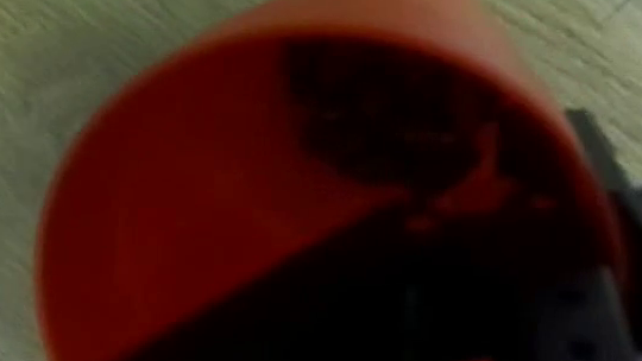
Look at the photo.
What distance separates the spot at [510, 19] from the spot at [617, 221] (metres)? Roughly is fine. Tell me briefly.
They're about 0.12 m apart.
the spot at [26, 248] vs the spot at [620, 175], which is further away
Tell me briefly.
The spot at [26, 248] is further away.
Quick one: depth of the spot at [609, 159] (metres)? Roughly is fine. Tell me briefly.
I'd say 0.14 m.
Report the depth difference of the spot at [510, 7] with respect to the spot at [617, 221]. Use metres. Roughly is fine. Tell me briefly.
The spot at [510, 7] is 0.11 m farther back.
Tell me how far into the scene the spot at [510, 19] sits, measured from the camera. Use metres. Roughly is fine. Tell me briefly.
Around 0.23 m.
